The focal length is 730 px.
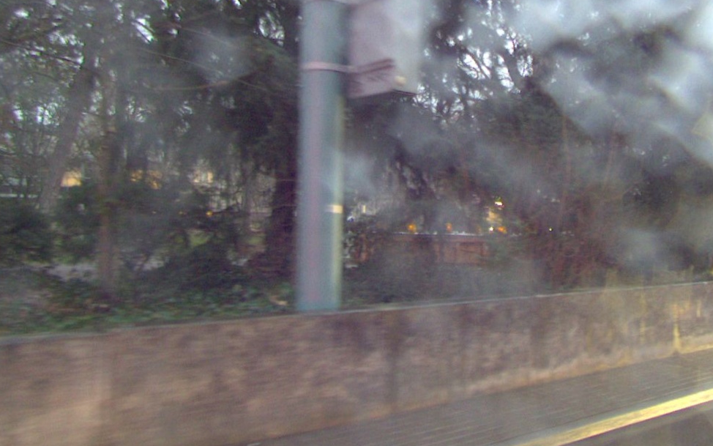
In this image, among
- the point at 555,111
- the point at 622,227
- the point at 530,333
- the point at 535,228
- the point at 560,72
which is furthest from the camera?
the point at 560,72

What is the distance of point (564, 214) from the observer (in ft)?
31.7

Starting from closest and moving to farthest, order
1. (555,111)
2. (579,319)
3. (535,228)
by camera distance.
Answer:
(579,319) → (535,228) → (555,111)

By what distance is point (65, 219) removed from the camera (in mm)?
11989

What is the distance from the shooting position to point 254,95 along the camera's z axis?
955cm

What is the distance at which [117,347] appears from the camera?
27.5ft

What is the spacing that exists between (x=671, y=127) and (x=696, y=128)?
0.46 metres

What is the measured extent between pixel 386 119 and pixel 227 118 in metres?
2.59

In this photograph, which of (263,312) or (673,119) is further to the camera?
(673,119)

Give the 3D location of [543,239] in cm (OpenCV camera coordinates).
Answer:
(244, 21, 940)

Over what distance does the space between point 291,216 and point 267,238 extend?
22.3ft

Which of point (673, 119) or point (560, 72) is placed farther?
point (560, 72)

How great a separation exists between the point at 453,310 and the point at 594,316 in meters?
2.52

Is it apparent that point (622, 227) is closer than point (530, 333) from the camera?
No

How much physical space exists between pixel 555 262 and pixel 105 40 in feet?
18.3

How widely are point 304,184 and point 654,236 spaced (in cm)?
629

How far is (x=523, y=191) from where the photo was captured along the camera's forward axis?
9767 millimetres

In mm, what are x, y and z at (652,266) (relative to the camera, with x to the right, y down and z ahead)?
(5071, 719, 12245)

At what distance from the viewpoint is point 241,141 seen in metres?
11.8

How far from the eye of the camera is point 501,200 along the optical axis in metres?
10.1

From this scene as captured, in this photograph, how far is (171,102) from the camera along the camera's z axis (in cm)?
1276

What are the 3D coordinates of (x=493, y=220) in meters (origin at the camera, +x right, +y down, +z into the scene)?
(1.74, -0.03, 9.14)

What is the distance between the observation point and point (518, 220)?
9.17 m
